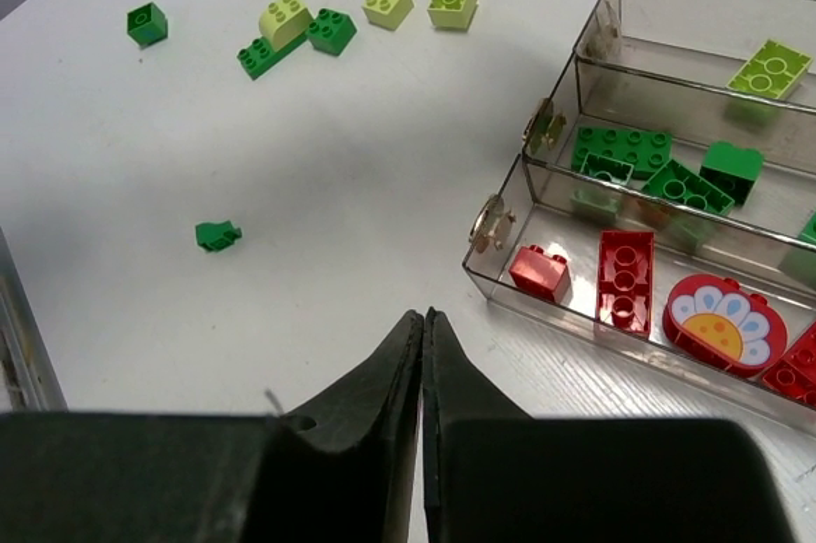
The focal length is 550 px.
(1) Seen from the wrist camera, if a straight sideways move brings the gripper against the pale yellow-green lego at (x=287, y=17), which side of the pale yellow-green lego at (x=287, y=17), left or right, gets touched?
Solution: right
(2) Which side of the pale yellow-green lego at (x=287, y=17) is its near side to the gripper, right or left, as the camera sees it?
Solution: right
